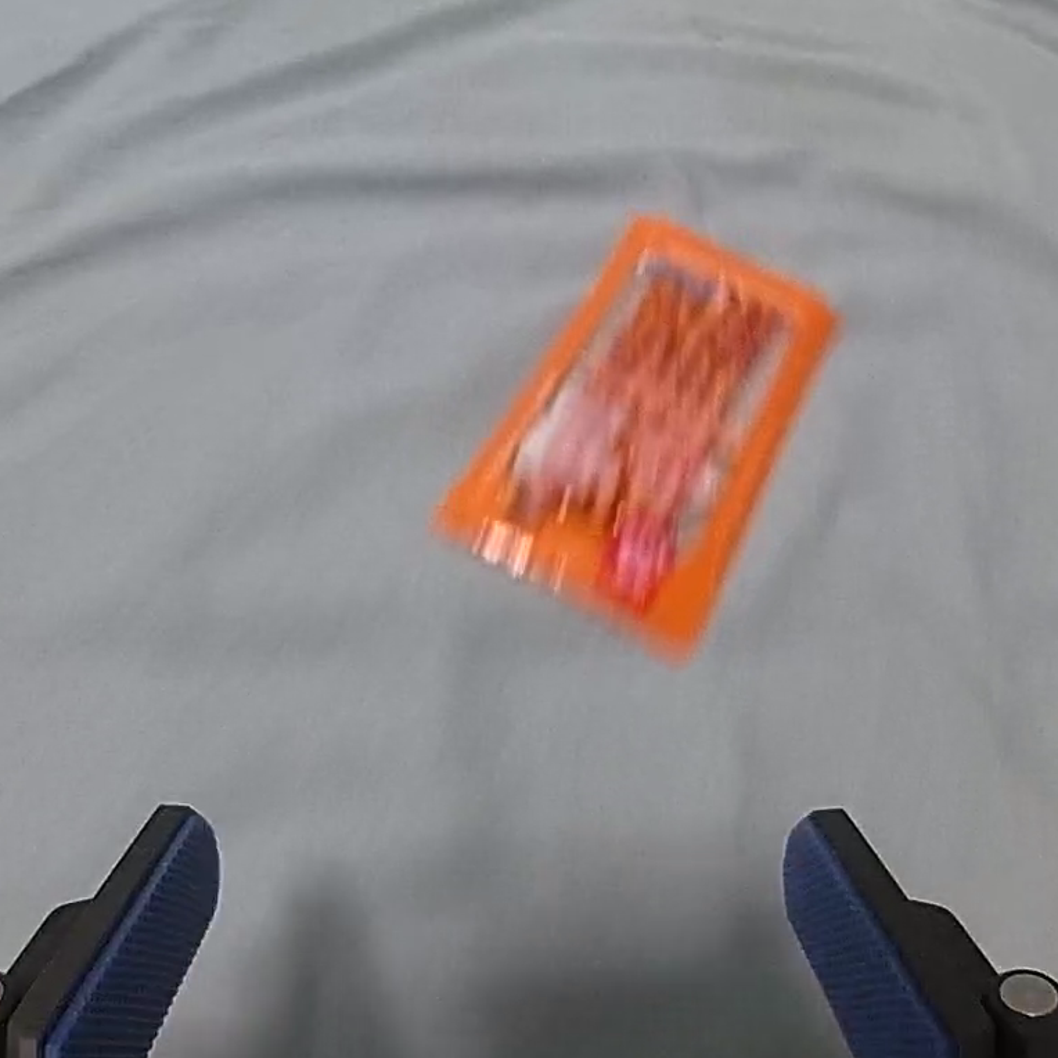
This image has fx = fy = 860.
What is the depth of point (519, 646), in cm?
18.5
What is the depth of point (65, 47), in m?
0.26
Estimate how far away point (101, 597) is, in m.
0.18
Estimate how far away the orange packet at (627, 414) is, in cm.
21.3
